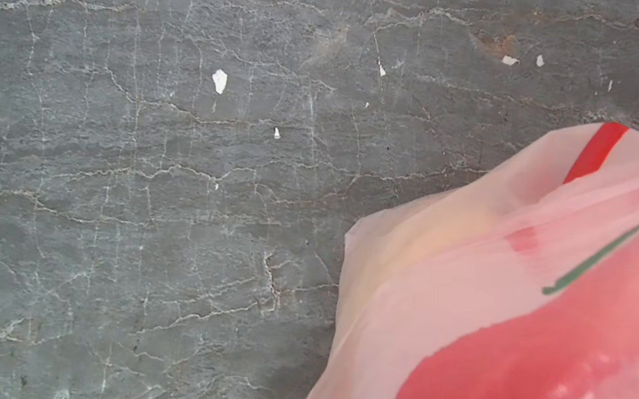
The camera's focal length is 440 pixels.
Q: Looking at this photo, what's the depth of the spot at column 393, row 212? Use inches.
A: 7 in.
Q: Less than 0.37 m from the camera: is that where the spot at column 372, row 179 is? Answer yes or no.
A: Yes.
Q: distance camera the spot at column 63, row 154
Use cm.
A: 19 cm.
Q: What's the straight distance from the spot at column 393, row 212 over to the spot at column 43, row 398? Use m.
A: 0.15 m.
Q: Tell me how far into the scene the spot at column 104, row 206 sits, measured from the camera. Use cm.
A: 19 cm.
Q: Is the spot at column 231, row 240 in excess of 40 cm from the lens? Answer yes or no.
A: No.
